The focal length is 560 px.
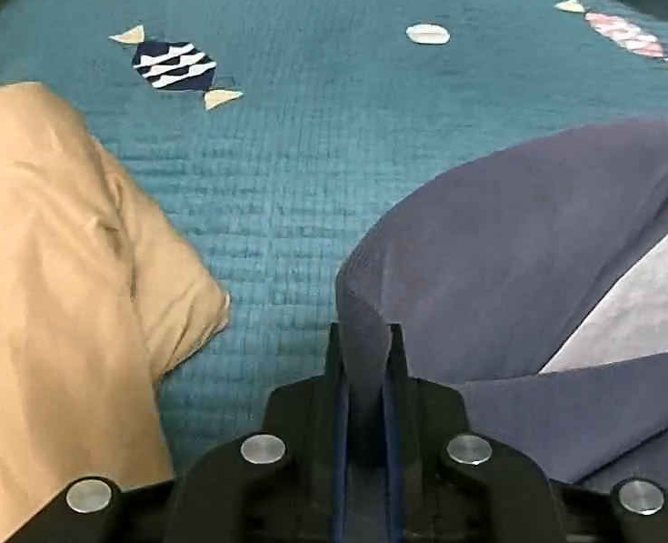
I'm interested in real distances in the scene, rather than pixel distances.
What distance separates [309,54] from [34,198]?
33.5 centimetres

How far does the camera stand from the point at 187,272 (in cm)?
31.1

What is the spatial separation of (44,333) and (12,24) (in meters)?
0.497

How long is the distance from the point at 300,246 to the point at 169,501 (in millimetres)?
312

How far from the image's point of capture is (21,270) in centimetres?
22.2

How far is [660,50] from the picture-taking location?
0.547m

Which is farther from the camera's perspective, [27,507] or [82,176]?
[82,176]

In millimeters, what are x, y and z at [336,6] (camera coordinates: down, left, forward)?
(-280, -1, 547)

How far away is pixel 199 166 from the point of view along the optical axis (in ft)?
1.372

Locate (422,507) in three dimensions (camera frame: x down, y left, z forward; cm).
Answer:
(3.3, -1.2, 7.1)

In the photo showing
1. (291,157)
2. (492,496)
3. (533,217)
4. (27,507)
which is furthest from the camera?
(291,157)

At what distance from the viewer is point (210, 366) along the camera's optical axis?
0.333m

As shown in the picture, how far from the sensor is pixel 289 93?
0.468 meters

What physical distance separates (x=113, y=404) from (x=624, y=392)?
7.63 inches

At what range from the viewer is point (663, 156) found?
153 millimetres

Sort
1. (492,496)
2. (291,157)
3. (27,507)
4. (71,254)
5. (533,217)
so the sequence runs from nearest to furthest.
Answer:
(492,496)
(533,217)
(27,507)
(71,254)
(291,157)

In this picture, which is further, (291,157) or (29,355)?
(291,157)

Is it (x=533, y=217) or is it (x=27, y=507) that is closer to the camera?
(x=533, y=217)

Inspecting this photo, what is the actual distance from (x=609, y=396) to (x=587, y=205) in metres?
0.056

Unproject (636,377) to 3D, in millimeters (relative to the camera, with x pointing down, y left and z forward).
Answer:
(31, -82, 135)

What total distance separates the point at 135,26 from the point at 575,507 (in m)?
0.582

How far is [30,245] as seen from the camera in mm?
229

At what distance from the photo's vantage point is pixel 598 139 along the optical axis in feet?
0.502
